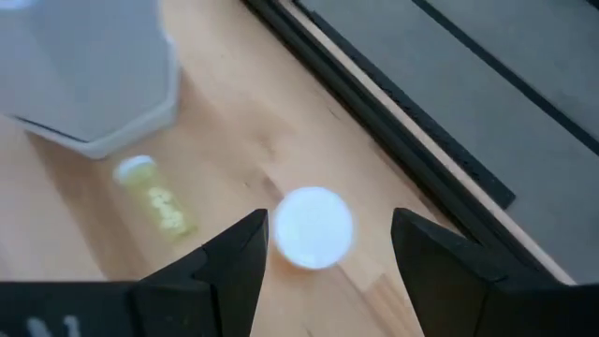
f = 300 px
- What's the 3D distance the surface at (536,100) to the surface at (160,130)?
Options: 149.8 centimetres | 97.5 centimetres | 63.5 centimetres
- 149.8 centimetres
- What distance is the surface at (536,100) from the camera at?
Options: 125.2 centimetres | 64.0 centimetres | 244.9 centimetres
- 125.2 centimetres
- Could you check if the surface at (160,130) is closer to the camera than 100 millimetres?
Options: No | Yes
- No
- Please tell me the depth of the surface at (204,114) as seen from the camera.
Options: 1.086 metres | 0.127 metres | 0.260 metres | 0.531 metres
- 0.260 metres
